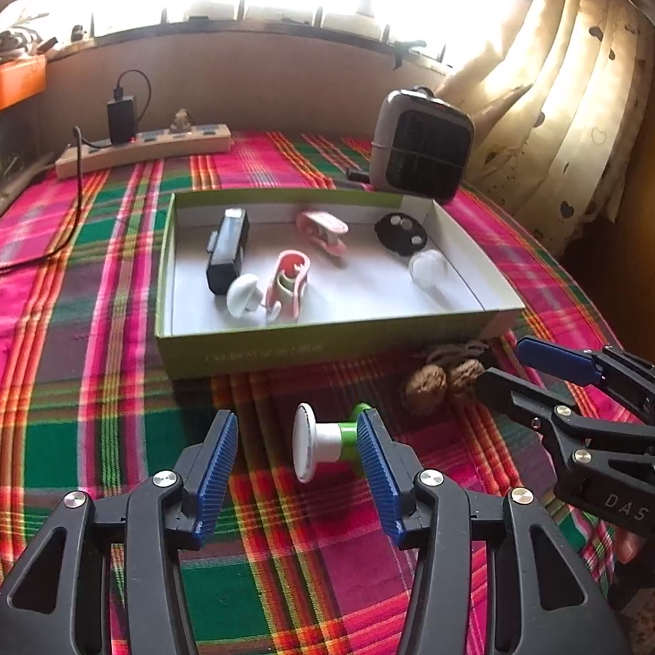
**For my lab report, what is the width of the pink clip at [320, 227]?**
approximately 2.6 cm

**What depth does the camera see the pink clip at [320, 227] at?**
approximately 23.1 cm

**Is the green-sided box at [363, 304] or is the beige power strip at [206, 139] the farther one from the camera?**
the beige power strip

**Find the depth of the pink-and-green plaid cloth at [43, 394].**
approximately 13.6 cm

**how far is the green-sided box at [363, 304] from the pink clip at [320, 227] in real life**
approximately 7.0 cm

